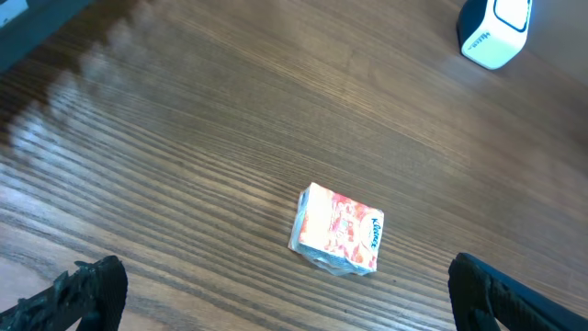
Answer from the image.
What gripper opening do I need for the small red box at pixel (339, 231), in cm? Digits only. 7.4
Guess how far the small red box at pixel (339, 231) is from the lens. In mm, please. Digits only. 238
